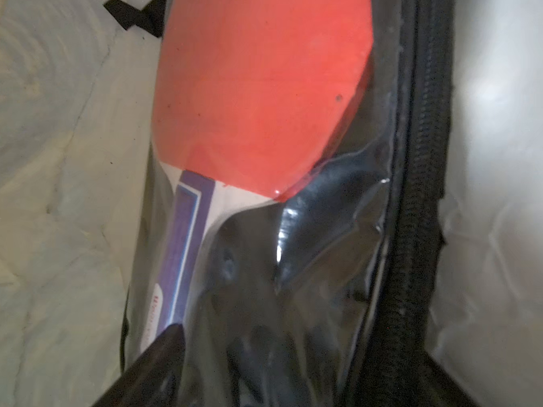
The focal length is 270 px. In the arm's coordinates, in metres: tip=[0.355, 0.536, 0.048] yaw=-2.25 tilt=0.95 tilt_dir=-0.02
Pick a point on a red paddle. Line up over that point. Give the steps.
Red paddle: pixel (262, 76)
Where the gripper would land: (283, 335)
Gap right in the picture ≈ 0.007 m (as if seen from straight overhead; perspective puts the point's pixel left of the landing spot)
Gap up in the picture ≈ 0.082 m
Picture right, in the arm's axes = (cos(yaw), sin(yaw)) = (cos(-2.25), sin(-2.25)) = (-0.628, -0.778)
Picture up, in the arm's axes = (-sin(yaw), cos(yaw)) = (0.778, -0.628)
Move = gap right * picture right + gap up * picture up = 0.007 * (-0.628, -0.778) + 0.082 * (0.778, -0.628) = (0.059, -0.057) m
New position = tip + move = (0.355, 0.536) + (0.059, -0.057) = (0.414, 0.479) m
Length of the move = sqrt(0.059^2 + (-0.057)^2) = 0.082 m
Already lined up (within 0.02 m)? 0.082 >= 0.02, so no
